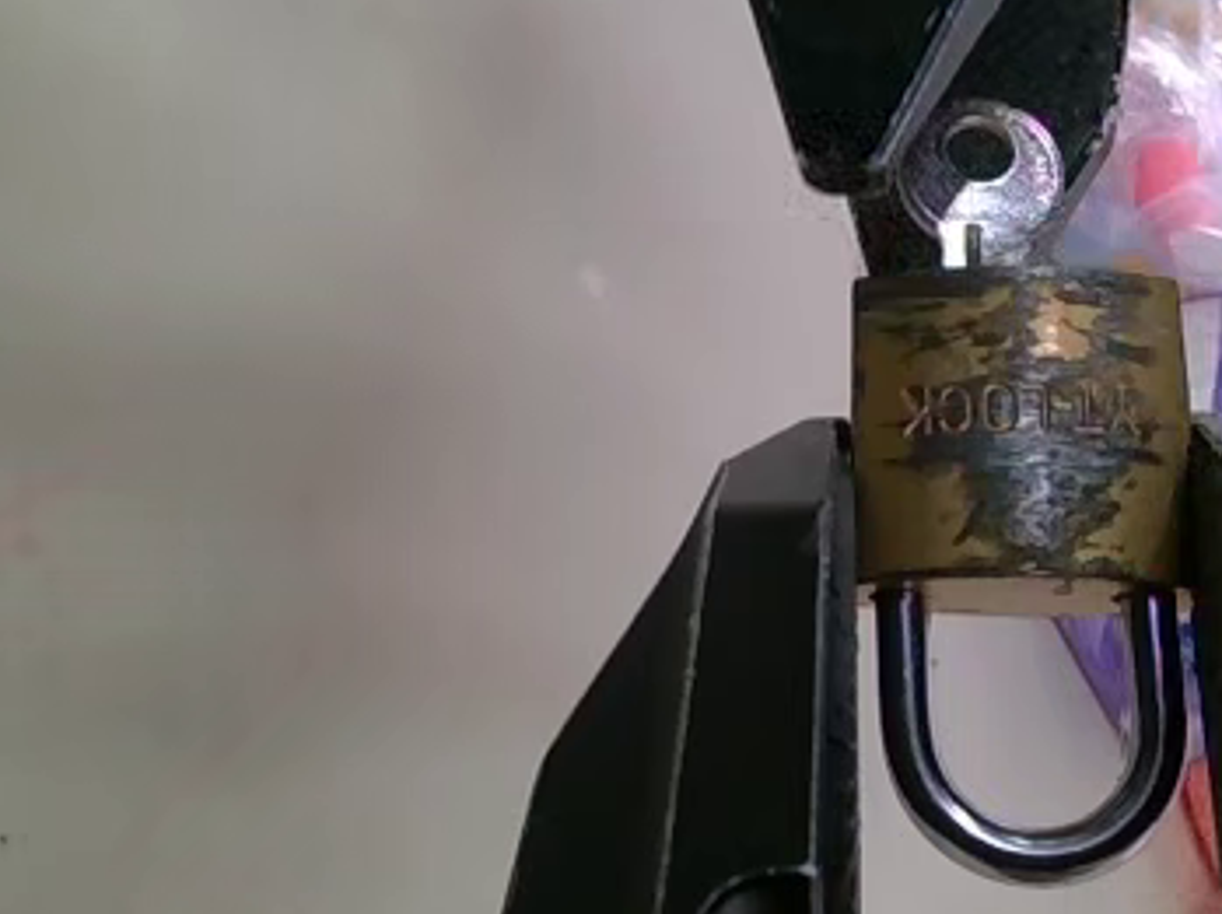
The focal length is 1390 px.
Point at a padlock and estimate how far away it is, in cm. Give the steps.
Location: (1020, 390)
Edges: (1022, 267), (1022, 611)
Span in pixels = 611 − 267 = 344 px
True span ≈ 2.4 cm
Depth = focal length × true span / span in pixels = 1390 × 2.4 / 344 = 9.7 cm
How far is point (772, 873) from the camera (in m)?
0.061
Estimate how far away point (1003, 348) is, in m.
0.097
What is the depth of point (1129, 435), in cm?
9.7
